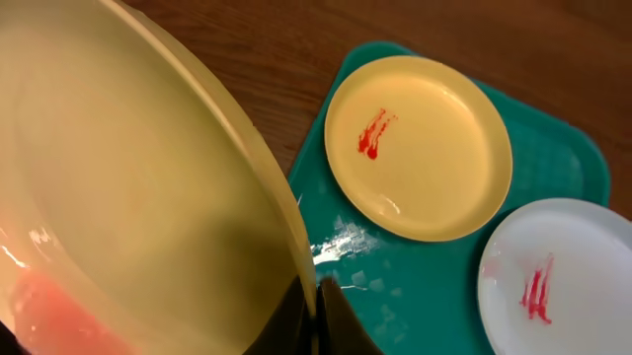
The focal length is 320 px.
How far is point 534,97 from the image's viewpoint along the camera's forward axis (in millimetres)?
369

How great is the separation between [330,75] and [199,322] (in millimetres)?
277

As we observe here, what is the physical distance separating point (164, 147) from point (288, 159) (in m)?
0.200

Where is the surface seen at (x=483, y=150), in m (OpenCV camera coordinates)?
(0.173, -0.026, 0.325)

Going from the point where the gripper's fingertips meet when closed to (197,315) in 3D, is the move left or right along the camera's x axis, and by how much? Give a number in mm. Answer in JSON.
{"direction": "left", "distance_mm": 42}

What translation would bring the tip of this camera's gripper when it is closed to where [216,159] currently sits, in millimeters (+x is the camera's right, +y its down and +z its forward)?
(-29, -40, 2)

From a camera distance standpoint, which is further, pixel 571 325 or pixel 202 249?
pixel 571 325

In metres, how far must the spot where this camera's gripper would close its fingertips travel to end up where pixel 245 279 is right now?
0.025

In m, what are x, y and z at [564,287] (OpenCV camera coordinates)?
(0.236, 0.104, 0.297)

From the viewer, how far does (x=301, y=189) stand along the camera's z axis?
0.291m

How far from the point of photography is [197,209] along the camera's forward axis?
105 mm

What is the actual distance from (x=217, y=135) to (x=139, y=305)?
0.260 feet

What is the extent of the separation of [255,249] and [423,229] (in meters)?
0.226

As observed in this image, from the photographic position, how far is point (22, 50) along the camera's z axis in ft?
0.341

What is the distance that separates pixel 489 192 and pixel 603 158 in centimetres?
17.0

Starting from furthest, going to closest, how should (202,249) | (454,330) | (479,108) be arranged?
(479,108)
(454,330)
(202,249)

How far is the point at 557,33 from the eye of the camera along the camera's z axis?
40.5 centimetres

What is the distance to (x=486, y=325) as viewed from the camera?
10.75 inches

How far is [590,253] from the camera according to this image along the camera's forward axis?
303 mm

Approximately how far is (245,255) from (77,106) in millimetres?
76

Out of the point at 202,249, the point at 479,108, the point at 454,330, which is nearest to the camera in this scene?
the point at 202,249

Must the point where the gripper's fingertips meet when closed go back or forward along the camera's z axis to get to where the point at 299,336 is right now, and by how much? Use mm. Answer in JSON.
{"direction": "back", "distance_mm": 32}

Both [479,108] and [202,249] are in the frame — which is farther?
[479,108]

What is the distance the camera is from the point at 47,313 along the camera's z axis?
0.439 ft

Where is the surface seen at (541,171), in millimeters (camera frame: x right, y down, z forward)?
(242, -6, 337)

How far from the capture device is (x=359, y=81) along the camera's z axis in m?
0.320

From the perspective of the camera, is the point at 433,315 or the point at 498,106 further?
the point at 498,106
